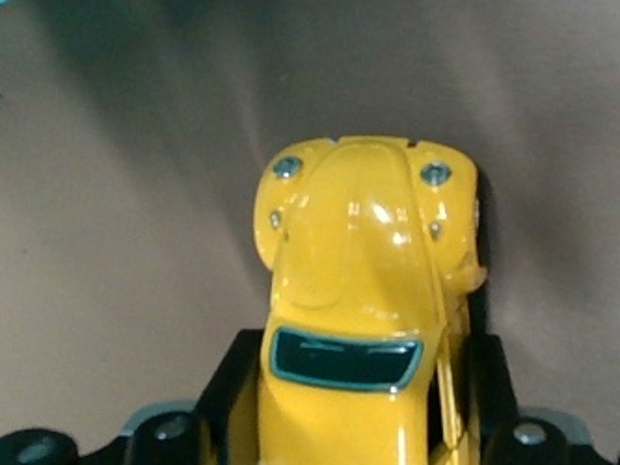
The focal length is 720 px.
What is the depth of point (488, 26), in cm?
15.4
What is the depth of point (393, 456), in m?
0.131
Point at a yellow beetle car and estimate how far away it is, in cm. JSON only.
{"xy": [363, 220], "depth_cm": 14.0}
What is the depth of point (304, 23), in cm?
16.6
